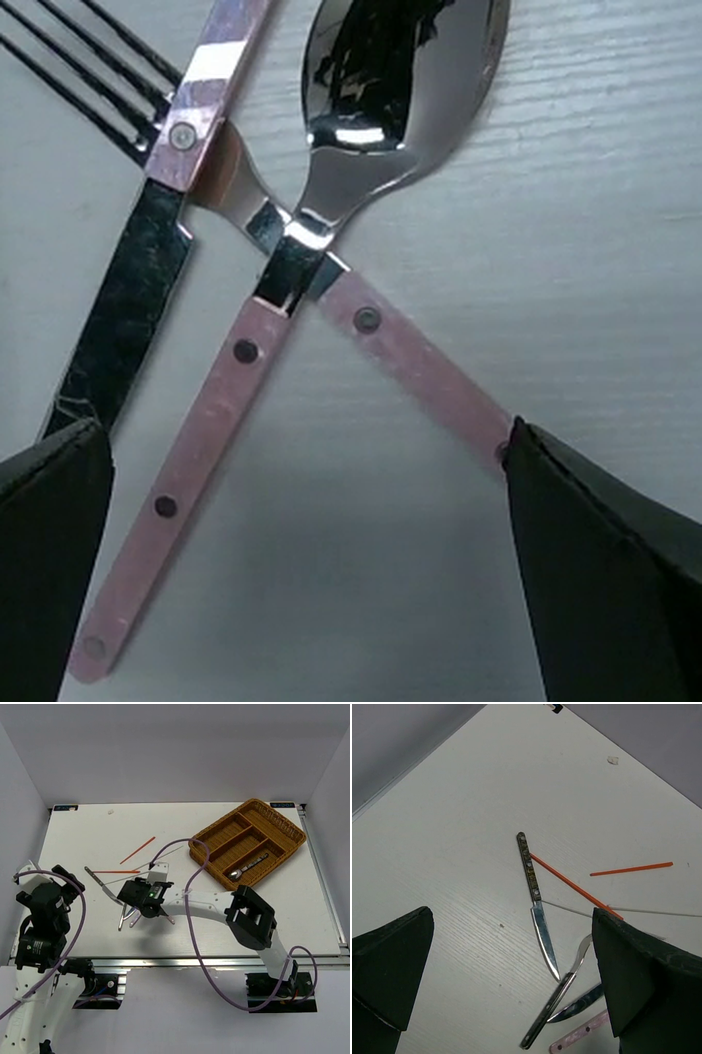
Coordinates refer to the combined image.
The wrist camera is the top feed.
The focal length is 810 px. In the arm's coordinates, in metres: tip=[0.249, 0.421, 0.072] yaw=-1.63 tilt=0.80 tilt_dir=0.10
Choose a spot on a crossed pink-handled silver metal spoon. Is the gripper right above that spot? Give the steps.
Crossed pink-handled silver metal spoon: pixel (395, 23)
Where the gripper would land: (353, 399)
Offset right in the image ≈ 0.011 m
Offset up in the image ≈ 0.083 m
Image right, in the arm's axes = (cos(yaw), sin(yaw)) = (cos(-1.63), sin(-1.63)) = (-0.059, -0.998)
Image up, in the arm's axes = (-sin(yaw), cos(yaw)) = (0.998, -0.059)
Move = offset right · image right + offset up · image up = 0.011 · (-0.059, -0.998) + 0.083 · (0.998, -0.059) = (0.082, -0.016) m
Goal = tip + move = (0.249, 0.421) + (0.082, -0.016) = (0.331, 0.405) m
Distance to move = √(0.082² + (-0.016)²) = 0.084 m
Lined up (within 0.02 m)? 0.084 ≥ 0.02, so no
